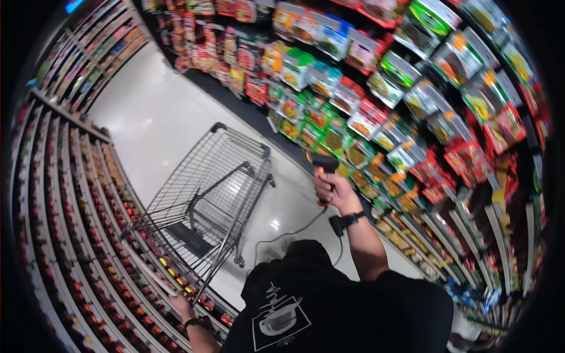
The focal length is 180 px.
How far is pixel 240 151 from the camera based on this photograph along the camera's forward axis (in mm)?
1231

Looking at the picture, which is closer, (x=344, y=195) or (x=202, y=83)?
(x=344, y=195)

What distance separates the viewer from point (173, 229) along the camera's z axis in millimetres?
828

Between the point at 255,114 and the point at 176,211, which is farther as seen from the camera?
the point at 255,114

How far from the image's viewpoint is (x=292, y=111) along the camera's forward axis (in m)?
1.03

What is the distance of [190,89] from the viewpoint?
1.77m

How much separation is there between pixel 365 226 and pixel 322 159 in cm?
23.2

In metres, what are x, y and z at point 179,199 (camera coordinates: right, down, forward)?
(-0.623, 0.138, 0.974)

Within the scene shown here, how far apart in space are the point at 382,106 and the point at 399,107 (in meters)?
0.15

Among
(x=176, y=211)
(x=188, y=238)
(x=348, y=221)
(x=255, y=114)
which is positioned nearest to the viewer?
(x=348, y=221)

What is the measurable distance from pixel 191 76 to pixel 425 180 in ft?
8.07

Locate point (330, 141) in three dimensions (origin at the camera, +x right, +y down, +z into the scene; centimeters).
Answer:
(28.5, -21.3, 101.6)

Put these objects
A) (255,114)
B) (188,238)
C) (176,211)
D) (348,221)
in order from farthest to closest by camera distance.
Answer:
(255,114)
(176,211)
(188,238)
(348,221)

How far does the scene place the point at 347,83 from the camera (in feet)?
2.06

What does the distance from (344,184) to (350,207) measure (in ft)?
0.24

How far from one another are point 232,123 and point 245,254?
4.085 ft

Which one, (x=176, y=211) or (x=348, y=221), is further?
(x=176, y=211)

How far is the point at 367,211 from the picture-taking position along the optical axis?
144.8 centimetres

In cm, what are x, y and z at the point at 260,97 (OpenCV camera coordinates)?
(-14.8, -54.9, 114.8)

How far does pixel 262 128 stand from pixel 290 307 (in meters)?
1.58

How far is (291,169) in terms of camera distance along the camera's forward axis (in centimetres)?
169.5

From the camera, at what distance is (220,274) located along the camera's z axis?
4.719ft

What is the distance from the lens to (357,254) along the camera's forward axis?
0.47 metres
